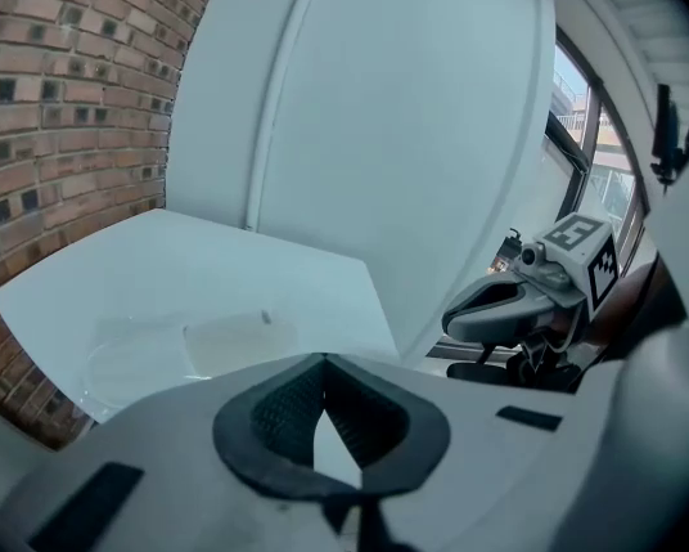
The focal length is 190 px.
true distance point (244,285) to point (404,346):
91.9 centimetres
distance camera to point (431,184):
63.0 centimetres
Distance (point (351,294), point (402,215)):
38.2 centimetres
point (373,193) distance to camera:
63.7 centimetres
